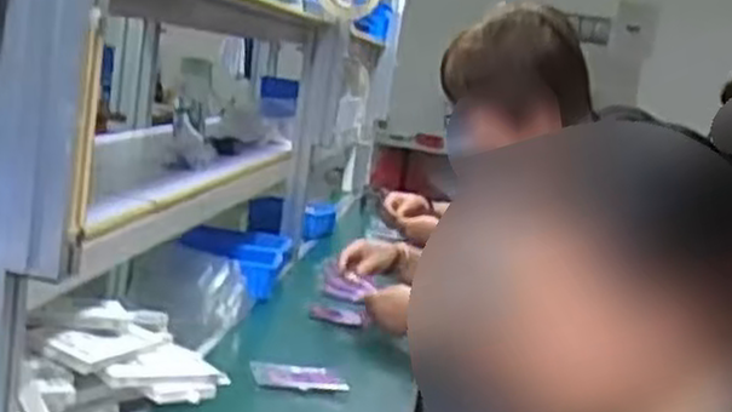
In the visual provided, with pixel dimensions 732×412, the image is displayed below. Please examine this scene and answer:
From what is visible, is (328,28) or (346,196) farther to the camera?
(346,196)

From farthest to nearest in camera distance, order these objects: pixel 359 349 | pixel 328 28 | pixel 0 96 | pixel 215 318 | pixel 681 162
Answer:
pixel 328 28 > pixel 359 349 > pixel 215 318 > pixel 681 162 > pixel 0 96

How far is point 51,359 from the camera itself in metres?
0.85

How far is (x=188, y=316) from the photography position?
4.330ft

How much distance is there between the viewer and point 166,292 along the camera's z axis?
51.80 inches

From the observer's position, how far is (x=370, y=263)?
1.57 m

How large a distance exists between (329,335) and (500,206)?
2.373 ft

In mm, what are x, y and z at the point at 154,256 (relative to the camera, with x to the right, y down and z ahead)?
(-306, 72, 1326)

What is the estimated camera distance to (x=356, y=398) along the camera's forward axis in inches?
54.60

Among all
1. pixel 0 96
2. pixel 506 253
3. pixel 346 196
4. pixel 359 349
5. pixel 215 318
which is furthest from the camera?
pixel 346 196

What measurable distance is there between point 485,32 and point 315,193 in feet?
4.61

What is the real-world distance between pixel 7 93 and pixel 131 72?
128.5cm

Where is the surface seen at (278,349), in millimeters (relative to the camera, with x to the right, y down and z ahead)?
(-136, 225, 1441)

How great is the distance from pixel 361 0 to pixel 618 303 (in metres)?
1.13

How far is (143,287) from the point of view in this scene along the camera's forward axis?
1.31 metres

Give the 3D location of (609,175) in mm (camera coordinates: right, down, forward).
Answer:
(193, -24, 756)

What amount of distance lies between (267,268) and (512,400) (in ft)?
2.70

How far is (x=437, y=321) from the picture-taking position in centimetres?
87.3

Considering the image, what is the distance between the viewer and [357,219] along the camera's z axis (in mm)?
2781

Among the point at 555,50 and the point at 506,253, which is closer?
the point at 506,253

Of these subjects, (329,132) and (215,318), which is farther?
(329,132)

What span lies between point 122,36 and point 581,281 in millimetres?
1318

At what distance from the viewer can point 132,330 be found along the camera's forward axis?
0.96 meters
